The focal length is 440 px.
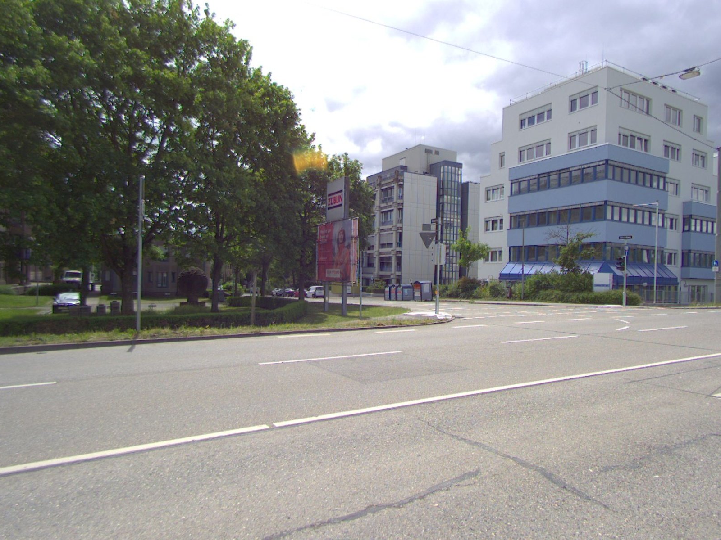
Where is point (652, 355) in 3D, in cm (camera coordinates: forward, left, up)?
(856, -551, -156)

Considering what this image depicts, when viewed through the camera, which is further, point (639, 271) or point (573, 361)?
point (639, 271)

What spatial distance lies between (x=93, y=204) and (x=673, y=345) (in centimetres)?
1727

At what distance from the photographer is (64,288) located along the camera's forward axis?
146 feet

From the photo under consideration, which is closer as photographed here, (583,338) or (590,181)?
(583,338)

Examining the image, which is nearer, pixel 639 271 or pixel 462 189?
pixel 639 271

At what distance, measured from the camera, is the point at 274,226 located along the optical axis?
26.0m

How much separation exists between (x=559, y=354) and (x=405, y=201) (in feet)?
199

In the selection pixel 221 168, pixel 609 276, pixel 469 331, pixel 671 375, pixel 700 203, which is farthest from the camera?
pixel 700 203

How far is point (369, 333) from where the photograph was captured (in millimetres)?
11916

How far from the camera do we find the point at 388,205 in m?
69.7

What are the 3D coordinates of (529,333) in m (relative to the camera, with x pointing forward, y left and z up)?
(11.97, -4.51, -1.63)

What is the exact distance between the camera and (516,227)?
165 ft

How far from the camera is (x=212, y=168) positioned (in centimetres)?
1723

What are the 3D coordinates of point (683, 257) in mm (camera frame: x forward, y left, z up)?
(49605, -35213, 1341)

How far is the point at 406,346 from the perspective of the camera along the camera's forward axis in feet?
30.8

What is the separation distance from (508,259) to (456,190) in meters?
25.0

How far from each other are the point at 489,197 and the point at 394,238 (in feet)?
57.0

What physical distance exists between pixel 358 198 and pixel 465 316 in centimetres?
1819

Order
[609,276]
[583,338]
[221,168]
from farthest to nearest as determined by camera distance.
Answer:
1. [609,276]
2. [221,168]
3. [583,338]

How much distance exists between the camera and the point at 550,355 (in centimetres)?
854

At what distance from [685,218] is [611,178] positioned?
558 inches

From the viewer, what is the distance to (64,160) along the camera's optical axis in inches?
613
